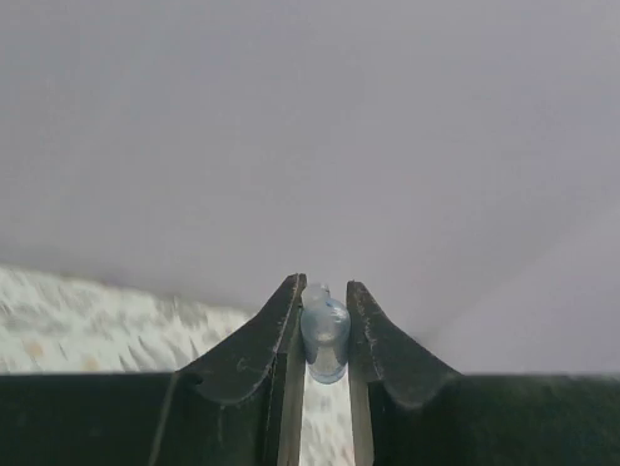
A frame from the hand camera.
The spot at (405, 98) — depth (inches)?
Approximately 21.1 in.
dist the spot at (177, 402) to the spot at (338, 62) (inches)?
Approximately 18.9 in.
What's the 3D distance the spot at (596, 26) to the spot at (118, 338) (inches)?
Approximately 26.0 in.
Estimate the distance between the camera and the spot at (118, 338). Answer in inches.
Approximately 23.0 in.
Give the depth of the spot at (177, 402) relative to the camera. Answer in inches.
Approximately 1.4 in.
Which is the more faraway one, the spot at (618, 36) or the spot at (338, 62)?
The spot at (618, 36).
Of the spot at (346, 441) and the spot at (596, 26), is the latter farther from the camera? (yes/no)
No.
